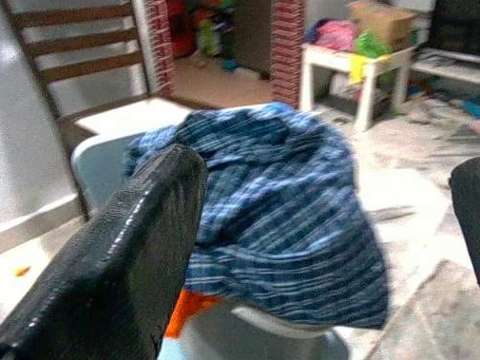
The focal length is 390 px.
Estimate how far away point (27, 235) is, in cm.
124.0
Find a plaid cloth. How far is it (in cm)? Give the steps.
Position in the image: (286, 244)
Edges: (223, 110), (285, 318)
Size in pixels = √((285 - 223)² + (318 - 110)²) = 217 px
Physical size ≈ 21.8 cm
Depth = focal length · physical size / size in pixels = 390 · 21.8 / 217 = 39.2 cm
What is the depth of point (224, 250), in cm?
36.0
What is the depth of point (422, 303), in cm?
111.5
